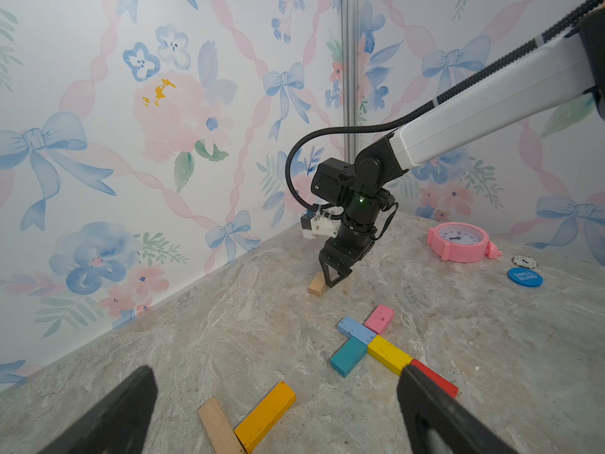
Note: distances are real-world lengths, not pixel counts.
Question: The point at x=448, y=233 is how far from the point at x=140, y=199?
Answer: About 70.9 cm apart.

Question: Camera-to-point at x=319, y=73 range?
Answer: It's about 77.6 cm away.

Question: Could you tell me how far apart the point at x=391, y=50 and the point at x=474, y=251 really are?
Answer: I get 53.6 cm.

